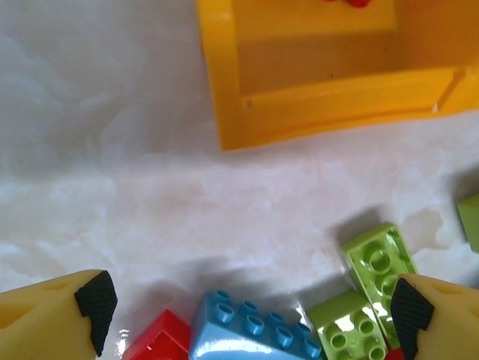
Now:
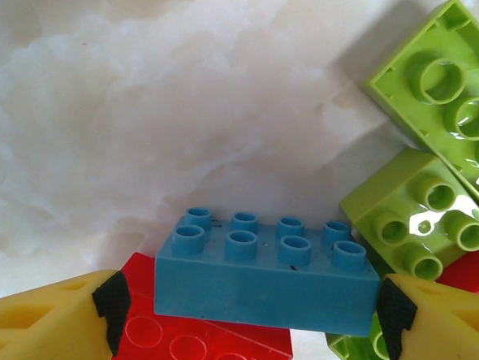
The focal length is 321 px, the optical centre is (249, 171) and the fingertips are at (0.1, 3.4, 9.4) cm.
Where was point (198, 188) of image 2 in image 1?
[225, 276]
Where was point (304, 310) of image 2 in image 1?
out of view
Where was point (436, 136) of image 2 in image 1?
[370, 290]
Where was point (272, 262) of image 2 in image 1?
[268, 341]
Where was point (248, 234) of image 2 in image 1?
[257, 319]
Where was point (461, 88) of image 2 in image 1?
[388, 268]
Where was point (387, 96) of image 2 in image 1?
[352, 260]
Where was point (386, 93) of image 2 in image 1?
[352, 258]
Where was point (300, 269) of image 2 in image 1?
[286, 350]
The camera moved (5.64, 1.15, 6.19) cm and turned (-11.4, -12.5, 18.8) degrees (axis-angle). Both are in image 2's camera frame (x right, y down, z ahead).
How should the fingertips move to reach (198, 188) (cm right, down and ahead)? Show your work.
In image 1: (225, 276)
Lens distortion: small
Corrected for the turn = (225, 276) rotated by (11.4, 12.5, -18.8) degrees = (318, 202)
Shift in x = 318 - 198 = 120 px
Pixels from centre = 318 - 249 = 69 px
Depth = (focal length · move right - pixels from centre · move ahead) / shift = (321 · 5.64 - 69 · 6.19) / 120 = (1810.44 - 427.11) / 120 = 1383.33 / 120 = 11.5 cm
Right of the camera = (x - centre x) · depth / focal length = (198 - 249) · 11.5 / 321 = -1.8 cm
Down from the camera = (y - centre y) · depth / focal length = (188 - 171) · 11.5 / 321 = 0.6 cm
Offset = (right, down, depth) - fingertips = (-1.8, 0.6, 11.5) - (0.1, 3.4, 9.4) = (-1.9, -2.8, 2.1) cm
Between the fingers? no
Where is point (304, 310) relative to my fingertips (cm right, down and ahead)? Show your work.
In image 1: out of view, so can't triangulate
Depth ≈ 9.1 cm
Right of the camera = (x - centre x) · depth / focal length = (304 - 249) · 9.1 / 321 = 1.6 cm
Down from the camera = (y - centre y) · depth / focal length = (310 - 171) · 9.1 / 321 = 3.9 cm
Offset = (right, down, depth) - fingertips = (1.6, 3.9, 9.1) - (0.1, 3.4, 9.4) = (1.5, 0.5, -0.3) cm
Between the fingers? yes
